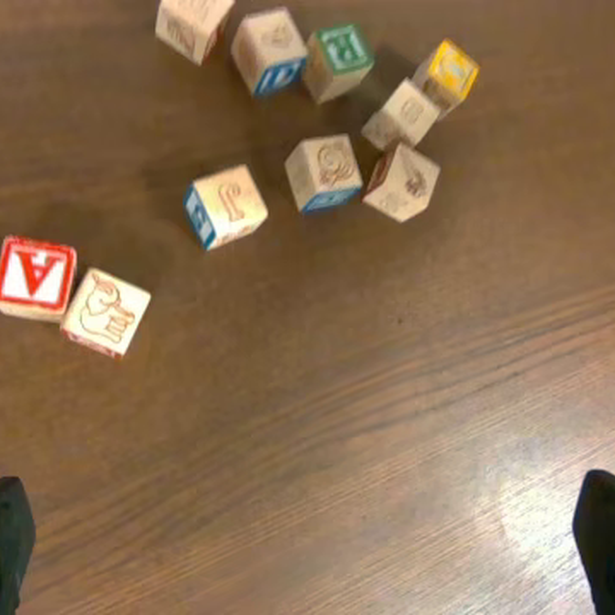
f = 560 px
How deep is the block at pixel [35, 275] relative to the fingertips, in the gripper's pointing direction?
About 155 millimeters, forward only.
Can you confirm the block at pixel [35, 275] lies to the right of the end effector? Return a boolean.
False
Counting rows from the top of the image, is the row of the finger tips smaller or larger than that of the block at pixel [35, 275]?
The row number is larger for the finger tips.
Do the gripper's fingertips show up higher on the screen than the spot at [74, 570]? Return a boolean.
True.
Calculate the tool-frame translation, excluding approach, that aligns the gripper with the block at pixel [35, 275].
Move the gripper 120 millimeters to the left and 22 millimeters down.
